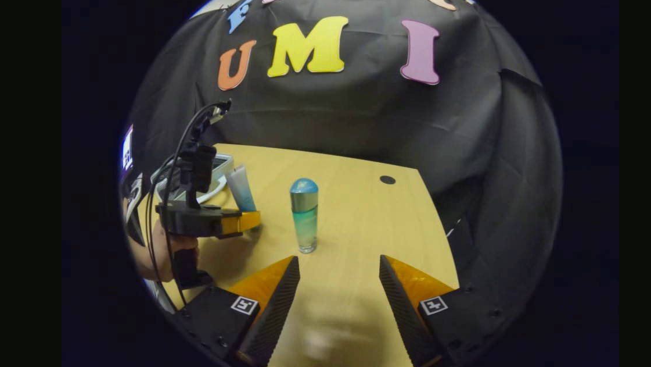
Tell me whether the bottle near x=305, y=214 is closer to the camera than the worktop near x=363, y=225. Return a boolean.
True
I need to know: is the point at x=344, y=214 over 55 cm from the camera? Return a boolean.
False
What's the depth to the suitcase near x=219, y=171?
46.2 cm
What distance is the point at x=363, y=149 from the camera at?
69.0 cm
